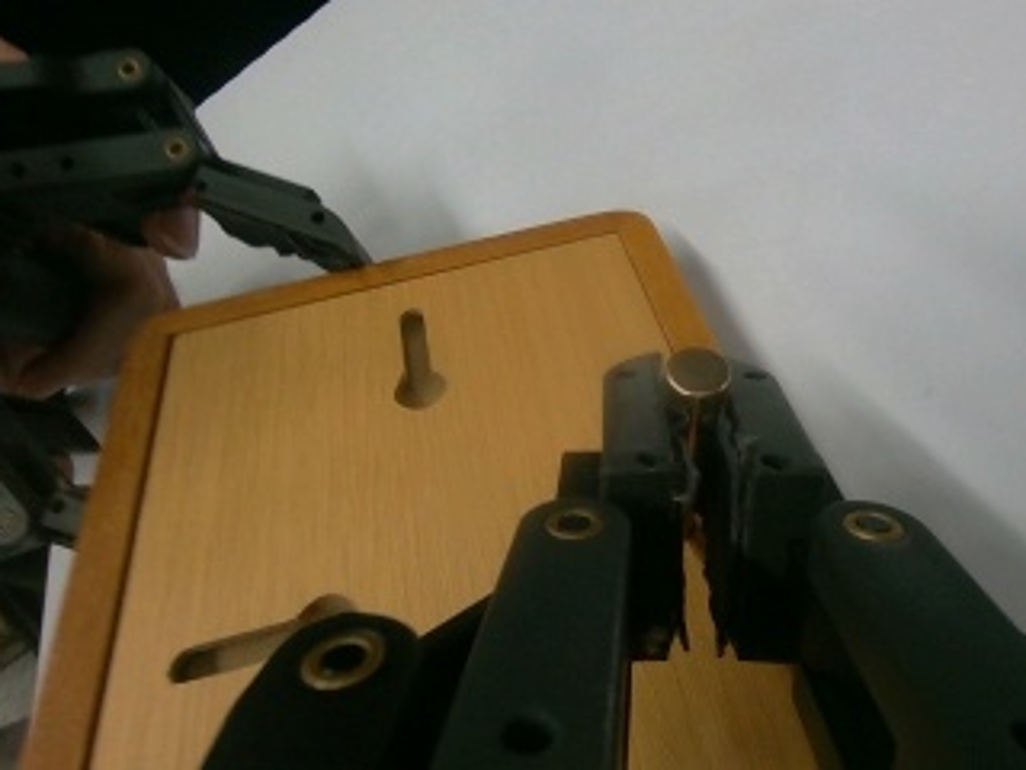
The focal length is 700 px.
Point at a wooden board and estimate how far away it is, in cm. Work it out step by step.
Position in the image: (293, 489)
Edge pixels: (65, 609), (664, 255)
Span in the image = sqrt((664 - 65)^2 + (609 - 255)^2) = 696 px
Physical span: about 12.9 cm
Distance from the camera = focal length * physical span / span in the image = 700 * 12.9 / 696 = 13.0 cm
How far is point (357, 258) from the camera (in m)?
0.16
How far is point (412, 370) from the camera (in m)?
0.14
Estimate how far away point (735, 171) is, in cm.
18.8
